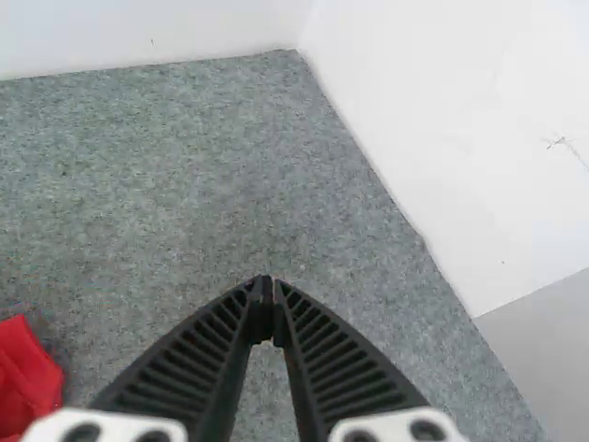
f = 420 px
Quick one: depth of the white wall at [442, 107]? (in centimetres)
Approx. 42.3 centimetres.

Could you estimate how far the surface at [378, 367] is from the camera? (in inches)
Approx. 3.6 inches.

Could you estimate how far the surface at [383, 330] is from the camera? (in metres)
Approx. 0.410 metres.

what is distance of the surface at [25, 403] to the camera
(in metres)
Approx. 0.277 metres.

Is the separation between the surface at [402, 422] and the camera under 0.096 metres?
Yes.

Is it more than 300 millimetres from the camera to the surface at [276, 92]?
Yes.

